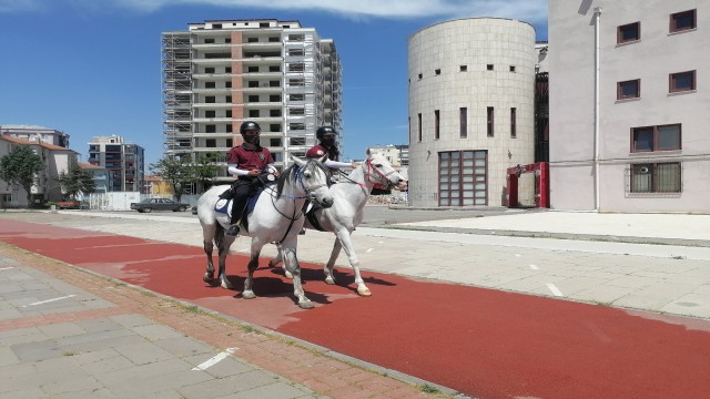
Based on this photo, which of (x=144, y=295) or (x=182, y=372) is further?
(x=144, y=295)

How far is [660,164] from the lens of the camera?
32.0 metres

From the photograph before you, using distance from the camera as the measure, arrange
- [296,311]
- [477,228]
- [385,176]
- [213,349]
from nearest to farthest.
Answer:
1. [213,349]
2. [296,311]
3. [385,176]
4. [477,228]

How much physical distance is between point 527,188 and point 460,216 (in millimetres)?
20384

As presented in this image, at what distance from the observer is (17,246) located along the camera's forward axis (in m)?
15.8

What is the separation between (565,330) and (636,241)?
1075cm

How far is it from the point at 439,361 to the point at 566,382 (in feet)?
3.56

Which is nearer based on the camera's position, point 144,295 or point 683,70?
point 144,295

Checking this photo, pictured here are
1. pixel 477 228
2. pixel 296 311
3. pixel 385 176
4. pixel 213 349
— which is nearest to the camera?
pixel 213 349

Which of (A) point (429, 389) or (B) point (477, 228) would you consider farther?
(B) point (477, 228)

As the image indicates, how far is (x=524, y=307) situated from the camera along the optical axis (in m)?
6.79

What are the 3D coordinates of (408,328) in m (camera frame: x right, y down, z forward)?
(0.62, 1.48, 5.80)

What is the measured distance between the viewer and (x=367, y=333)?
564cm

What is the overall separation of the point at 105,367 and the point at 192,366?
0.75 meters

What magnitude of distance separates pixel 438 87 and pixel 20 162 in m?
63.1

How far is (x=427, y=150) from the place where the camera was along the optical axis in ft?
160

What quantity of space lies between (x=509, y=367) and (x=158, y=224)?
986 inches

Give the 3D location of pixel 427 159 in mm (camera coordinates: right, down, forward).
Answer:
(6993, -3897, 48812)

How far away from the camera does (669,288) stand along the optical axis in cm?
780

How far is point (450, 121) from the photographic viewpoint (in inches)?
1850

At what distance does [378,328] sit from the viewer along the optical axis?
5.82m

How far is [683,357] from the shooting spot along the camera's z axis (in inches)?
183

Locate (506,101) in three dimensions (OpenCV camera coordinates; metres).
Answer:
(13.91, -9.02, 46.59)
